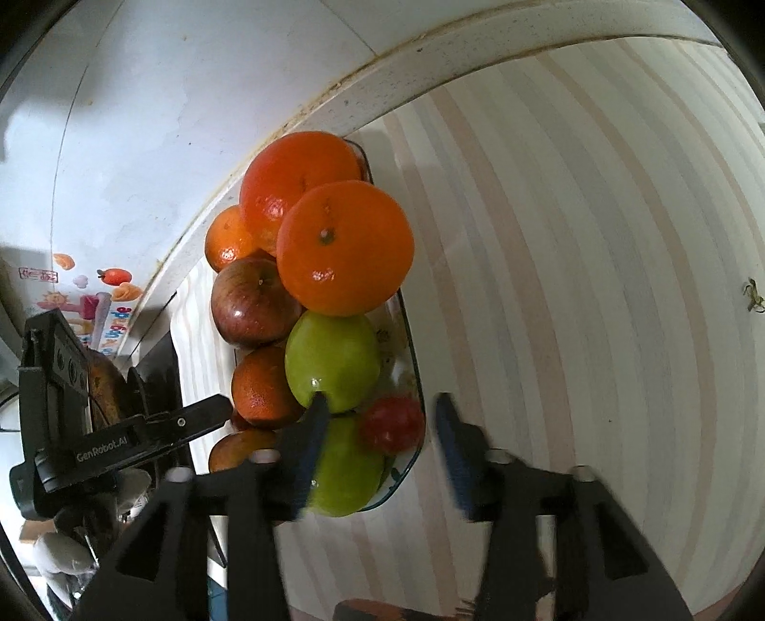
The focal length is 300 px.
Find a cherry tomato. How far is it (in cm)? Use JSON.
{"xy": [391, 428], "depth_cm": 12.4}
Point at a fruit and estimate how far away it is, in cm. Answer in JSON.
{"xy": [346, 242], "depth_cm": 10.9}
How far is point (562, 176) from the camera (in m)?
0.129
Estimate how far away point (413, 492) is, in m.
0.165
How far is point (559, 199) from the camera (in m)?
0.131
